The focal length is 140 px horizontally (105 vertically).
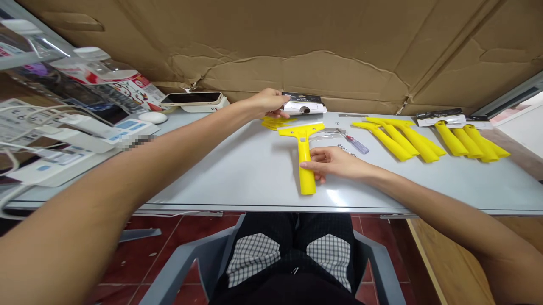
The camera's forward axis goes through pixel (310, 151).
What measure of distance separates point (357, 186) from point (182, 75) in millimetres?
602

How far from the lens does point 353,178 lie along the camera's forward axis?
22.6 centimetres

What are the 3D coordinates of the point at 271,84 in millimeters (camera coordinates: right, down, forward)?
(-117, -264, 403)

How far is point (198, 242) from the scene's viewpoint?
15.56 inches

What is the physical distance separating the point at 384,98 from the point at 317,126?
0.29 m

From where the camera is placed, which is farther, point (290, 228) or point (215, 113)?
point (290, 228)

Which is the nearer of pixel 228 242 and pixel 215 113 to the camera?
pixel 215 113

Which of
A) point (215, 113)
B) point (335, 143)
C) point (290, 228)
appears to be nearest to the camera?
point (215, 113)

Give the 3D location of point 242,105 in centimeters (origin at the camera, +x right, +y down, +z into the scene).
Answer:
(-12.5, -11.1, 24.9)

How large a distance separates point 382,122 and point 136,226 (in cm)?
152.0

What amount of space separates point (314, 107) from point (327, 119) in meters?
0.07

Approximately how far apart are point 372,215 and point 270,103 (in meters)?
1.17

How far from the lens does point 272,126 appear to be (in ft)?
1.25

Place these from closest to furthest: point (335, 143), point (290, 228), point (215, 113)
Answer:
1. point (215, 113)
2. point (335, 143)
3. point (290, 228)

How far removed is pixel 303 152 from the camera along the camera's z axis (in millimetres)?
272

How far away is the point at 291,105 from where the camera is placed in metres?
0.36

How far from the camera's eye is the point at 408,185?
221 millimetres

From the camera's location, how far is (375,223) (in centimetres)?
97.0

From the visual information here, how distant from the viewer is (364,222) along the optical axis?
37.85 inches

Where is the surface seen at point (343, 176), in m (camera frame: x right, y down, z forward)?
(0.054, 0.057, 0.226)

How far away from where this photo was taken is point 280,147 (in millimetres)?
338

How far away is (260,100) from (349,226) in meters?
0.58
